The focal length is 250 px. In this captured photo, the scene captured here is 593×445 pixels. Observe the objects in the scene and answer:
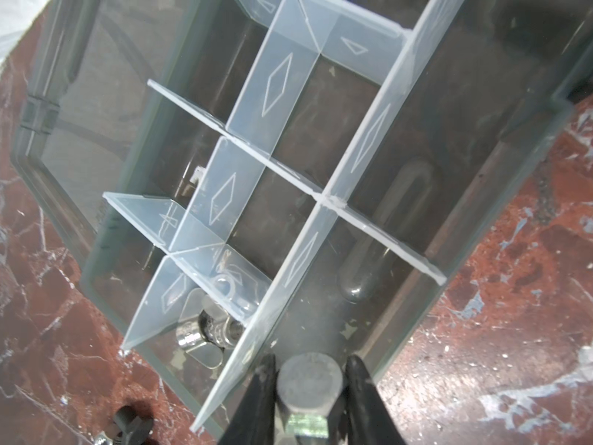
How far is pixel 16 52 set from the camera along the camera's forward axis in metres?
0.298

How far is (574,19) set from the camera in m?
0.122

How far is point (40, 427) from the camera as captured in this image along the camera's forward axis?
303mm

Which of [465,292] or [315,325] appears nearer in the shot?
[465,292]

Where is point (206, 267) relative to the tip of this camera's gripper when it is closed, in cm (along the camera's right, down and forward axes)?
(-5.7, -2.6, 5.9)

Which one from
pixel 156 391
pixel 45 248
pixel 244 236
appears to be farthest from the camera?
pixel 45 248

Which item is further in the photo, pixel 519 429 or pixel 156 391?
pixel 156 391

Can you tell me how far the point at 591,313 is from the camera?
0.407 ft

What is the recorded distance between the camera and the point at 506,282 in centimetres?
13.7

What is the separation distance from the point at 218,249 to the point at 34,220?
10.48 inches

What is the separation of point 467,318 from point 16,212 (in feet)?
1.519

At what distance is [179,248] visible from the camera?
15.2 centimetres

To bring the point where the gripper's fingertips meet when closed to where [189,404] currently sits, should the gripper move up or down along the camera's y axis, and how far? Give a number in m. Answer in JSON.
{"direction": "down", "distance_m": 0.054}

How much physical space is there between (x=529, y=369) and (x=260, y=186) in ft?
0.645

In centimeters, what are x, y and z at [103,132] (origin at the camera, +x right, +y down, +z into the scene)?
(-18.3, -8.0, 24.8)

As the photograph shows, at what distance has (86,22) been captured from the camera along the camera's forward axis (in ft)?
0.821

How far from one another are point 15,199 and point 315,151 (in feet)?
1.204

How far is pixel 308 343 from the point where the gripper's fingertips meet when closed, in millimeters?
89

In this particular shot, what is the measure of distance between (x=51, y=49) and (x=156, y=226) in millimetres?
248

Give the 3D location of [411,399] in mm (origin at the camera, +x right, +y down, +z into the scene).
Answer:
(75, 107, 157)

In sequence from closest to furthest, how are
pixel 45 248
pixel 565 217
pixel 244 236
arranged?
pixel 565 217, pixel 244 236, pixel 45 248

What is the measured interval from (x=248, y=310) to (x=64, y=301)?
266 millimetres

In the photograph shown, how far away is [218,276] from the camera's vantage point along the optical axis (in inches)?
6.04

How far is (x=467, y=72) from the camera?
13.9cm

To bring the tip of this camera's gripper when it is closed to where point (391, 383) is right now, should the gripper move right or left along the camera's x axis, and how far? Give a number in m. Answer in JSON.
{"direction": "right", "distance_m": 0.059}

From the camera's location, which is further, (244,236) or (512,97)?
(244,236)

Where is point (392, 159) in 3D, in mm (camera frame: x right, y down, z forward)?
(60, -37, 154)
